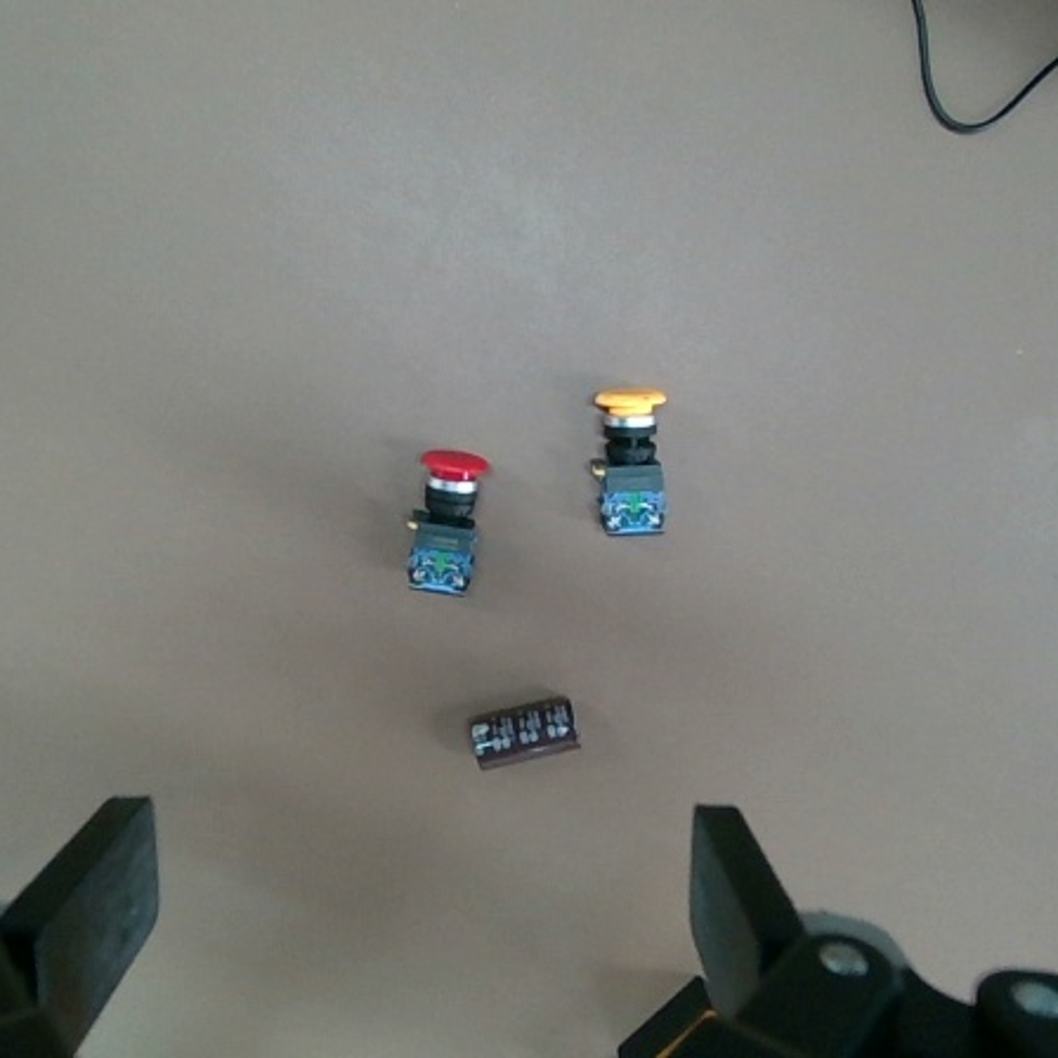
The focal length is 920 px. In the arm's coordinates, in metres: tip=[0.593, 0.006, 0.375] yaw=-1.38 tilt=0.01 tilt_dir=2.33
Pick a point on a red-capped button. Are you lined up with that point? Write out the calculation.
Red-capped button: pixel (447, 466)
Spot straight below the gripper: (473, 522)
Gap right in the image ≈ -0.014 m
Gap up in the image ≈ 0.033 m
Image right, in the arm's axes = (cos(yaw), sin(yaw)) = (cos(-1.38), sin(-1.38)) = (0.190, -0.982)
Image up, in the arm's axes = (-sin(yaw), cos(yaw)) = (0.982, 0.190)
Move = gap right * image right + gap up * image up = -0.014 * (0.190, -0.982) + 0.033 * (0.982, 0.190) = (0.030, 0.020) m
Target = tip + move = (0.593, 0.006) + (0.030, 0.020) = (0.623, 0.026) m
Distance to move = sqrt(0.030^2 + 0.020^2) = 0.036 m
Lined up (within 0.02 m)? 0.036 >= 0.02, so no
